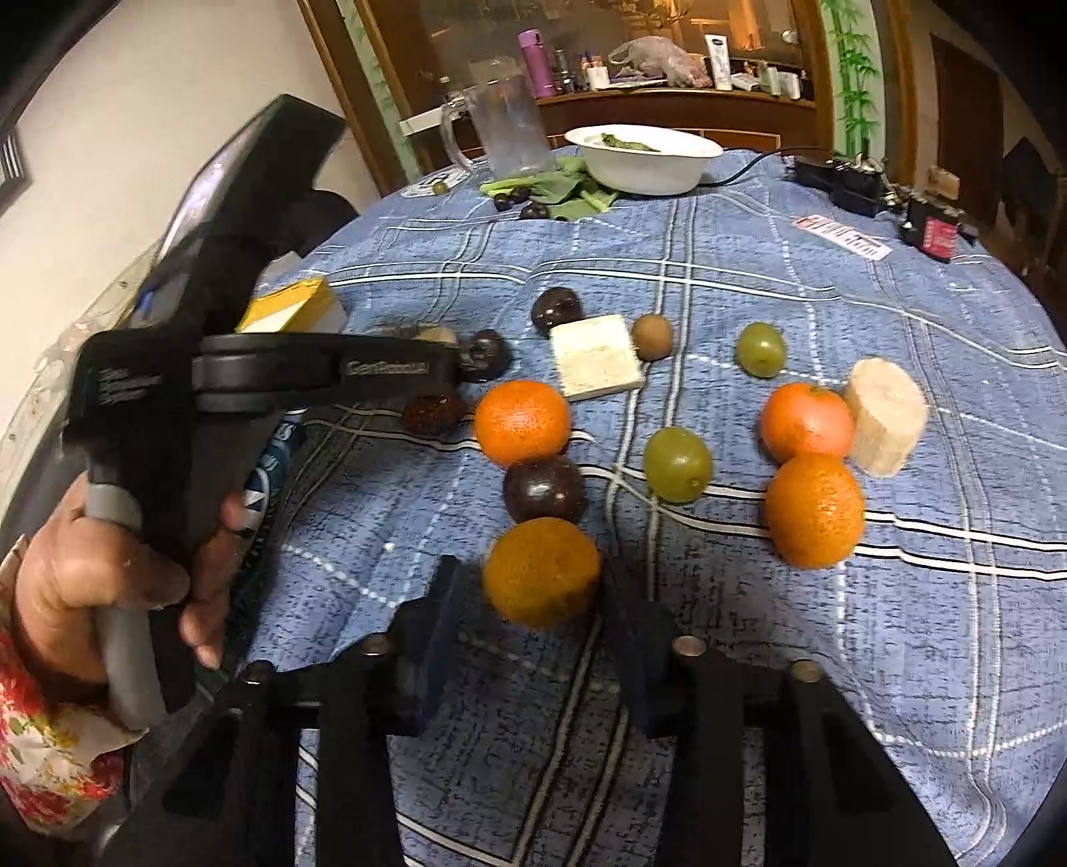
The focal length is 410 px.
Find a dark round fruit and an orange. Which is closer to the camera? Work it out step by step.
Dark round fruit: at (539, 485), depth ~ 13.2 cm
Orange: at (813, 504), depth ~ 9.2 cm
Comparison: 9.2 < 13.2
Answer: orange
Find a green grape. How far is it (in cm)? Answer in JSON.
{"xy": [679, 465], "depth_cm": 12.5}
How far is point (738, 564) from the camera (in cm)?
11.5
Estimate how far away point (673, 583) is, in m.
0.117
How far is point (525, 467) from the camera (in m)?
0.137
